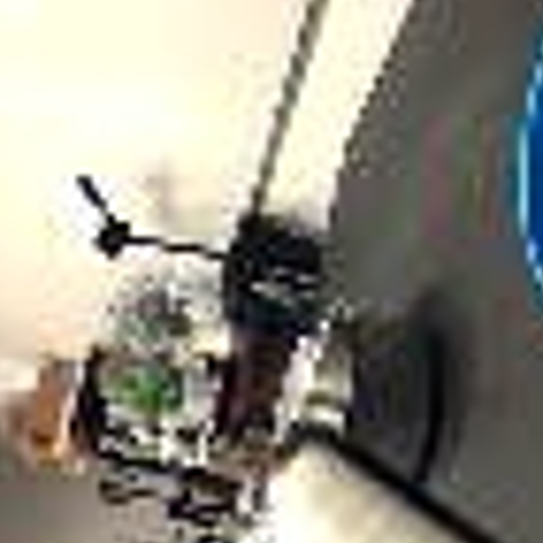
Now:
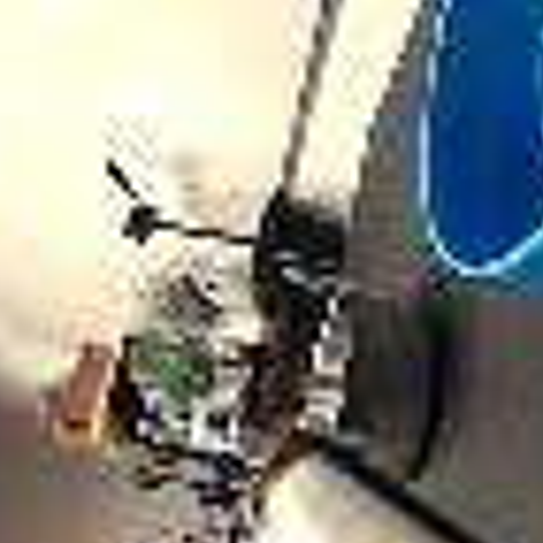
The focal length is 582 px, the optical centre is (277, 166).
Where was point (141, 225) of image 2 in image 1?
[111, 239]
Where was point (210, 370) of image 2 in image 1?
[180, 385]
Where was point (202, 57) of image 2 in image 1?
[175, 68]
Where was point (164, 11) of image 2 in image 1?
[138, 22]
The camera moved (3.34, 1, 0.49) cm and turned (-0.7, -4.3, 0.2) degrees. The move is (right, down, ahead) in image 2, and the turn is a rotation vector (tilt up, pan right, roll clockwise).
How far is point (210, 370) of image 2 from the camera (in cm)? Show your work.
In image 1: (180, 385)
Lens distortion: too large to triangulate
Depth ~ 167.4 cm
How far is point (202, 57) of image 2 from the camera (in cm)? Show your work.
In image 1: (175, 68)
Lens distortion: small
Without the rotation = (175, 68) rotated by (0.7, 4.3, -0.2) degrees = (219, 62)
Shift in x = 219 - 202 = 17 px
Pixels from centre = 219 - 277 = -58 px
Depth = (focal length * move right - pixels from centre * move ahead) / shift = (582 * 3.34 - (-58) * 0.49) / 17 = (1943.88 - (-28.42)) / 17 = 1972.3 / 17 = 116.0 cm
